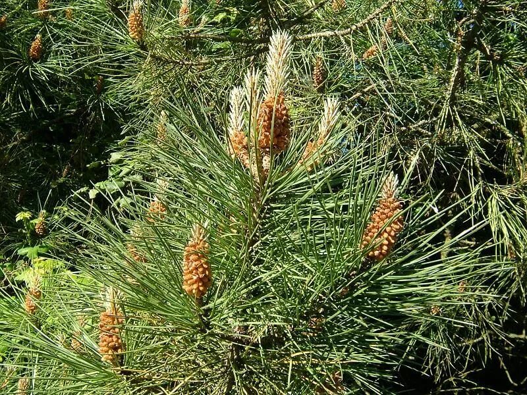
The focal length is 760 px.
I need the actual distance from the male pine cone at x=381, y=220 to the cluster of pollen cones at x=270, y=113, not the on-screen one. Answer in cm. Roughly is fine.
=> 17
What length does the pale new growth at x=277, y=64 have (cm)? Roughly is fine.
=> 7
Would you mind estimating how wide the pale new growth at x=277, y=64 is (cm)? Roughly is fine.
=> 2
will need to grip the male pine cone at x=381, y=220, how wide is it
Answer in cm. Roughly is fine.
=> 4
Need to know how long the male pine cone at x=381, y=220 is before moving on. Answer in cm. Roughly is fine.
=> 9
